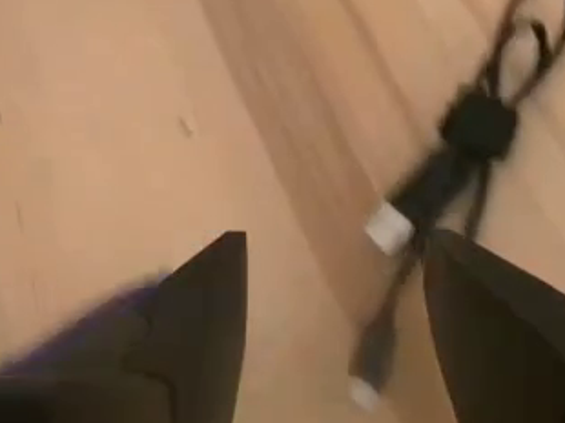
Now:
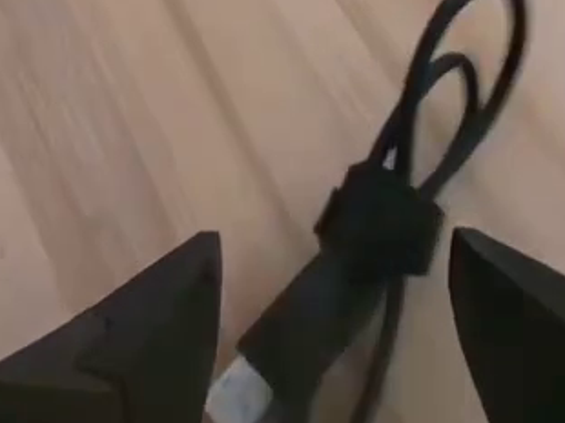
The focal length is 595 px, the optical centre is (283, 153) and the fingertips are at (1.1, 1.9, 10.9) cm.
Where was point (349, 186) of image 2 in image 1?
[459, 108]
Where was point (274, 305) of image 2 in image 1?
[402, 179]
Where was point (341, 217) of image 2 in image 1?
[453, 130]
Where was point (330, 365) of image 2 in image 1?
[445, 205]
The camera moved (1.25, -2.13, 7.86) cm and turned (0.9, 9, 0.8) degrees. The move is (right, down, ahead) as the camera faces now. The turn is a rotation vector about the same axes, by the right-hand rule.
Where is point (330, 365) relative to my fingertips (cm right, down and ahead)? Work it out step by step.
Match in image 1: (445, 205)
Lens distortion: small
Without the rotation = (445, 205) rotated by (-0.9, -9, -0.8) degrees = (349, 211)
Shift in y = 211 - 365 = -154 px
Pixels from centre = 211 - 153 = 58 px
Depth = (focal length * move down - pixels from centre * move ahead) / shift = (595 * (-2.13) - 58 * 7.86) / (-154) = (-1267.35 - 455.88) / (-154) = -1723.23 / (-154) = 11.2 cm
Right of the camera = (x - centre x) * depth / focal length = (330 - 283) * 11.2 / 595 = 0.9 cm
Down from the camera = (y - centre y) * depth / focal length = (365 - 153) * 11.2 / 595 = 4.0 cm
Offset = (right, down, depth) - fingertips = (0.9, 4.0, 11.2) - (1.1, 1.9, 10.9) = (-0.2, 2.1, 0.3) cm
Between the fingers? no
